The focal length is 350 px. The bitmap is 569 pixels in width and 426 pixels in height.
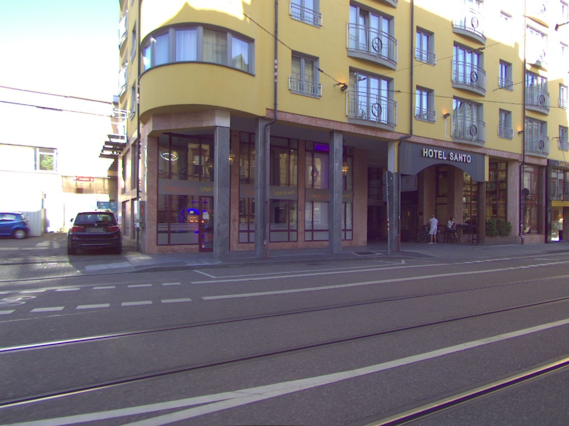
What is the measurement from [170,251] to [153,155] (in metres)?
3.70

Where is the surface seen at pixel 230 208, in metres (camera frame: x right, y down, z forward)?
(-2.34, -0.21, 15.22)

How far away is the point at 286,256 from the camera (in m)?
13.0

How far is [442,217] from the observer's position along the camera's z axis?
24297mm

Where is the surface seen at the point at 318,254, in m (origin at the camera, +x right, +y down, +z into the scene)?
(1.31, 1.57, 13.82)

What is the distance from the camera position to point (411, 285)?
792cm

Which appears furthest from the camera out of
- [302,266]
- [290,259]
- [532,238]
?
[532,238]

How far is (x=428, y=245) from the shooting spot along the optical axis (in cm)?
1807

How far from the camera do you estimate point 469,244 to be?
62.4 feet

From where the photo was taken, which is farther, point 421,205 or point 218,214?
point 421,205

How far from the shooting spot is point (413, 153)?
1720 cm

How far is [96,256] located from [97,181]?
1882 cm

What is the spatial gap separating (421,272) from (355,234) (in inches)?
356

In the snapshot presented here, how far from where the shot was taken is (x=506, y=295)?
7.08 meters

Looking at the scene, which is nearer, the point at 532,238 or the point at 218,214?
the point at 218,214

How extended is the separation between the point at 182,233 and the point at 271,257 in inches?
160

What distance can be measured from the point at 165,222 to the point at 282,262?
498cm

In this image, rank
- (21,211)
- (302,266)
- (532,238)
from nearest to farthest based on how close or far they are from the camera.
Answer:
(302,266)
(21,211)
(532,238)

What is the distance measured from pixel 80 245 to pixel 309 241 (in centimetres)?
1002

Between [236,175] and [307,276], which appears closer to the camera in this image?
[307,276]

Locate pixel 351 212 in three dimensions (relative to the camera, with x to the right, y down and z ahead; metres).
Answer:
(3.55, -0.01, 18.87)

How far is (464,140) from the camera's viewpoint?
18.9 metres

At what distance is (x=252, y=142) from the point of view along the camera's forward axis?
15748mm
